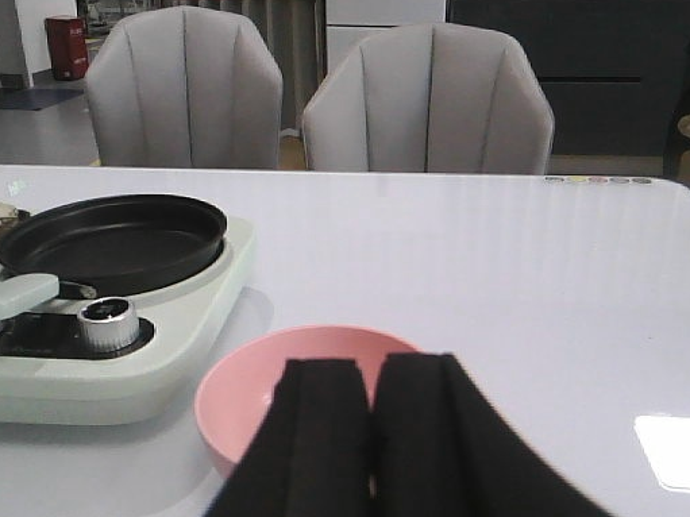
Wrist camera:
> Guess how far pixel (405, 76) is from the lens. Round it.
Approximately 133 centimeters.
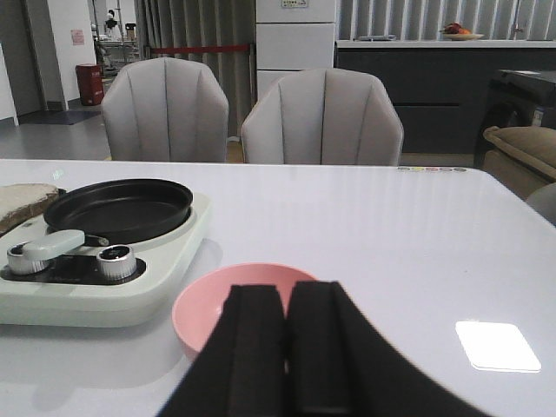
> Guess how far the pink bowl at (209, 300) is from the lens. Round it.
Approximately 38 centimeters.
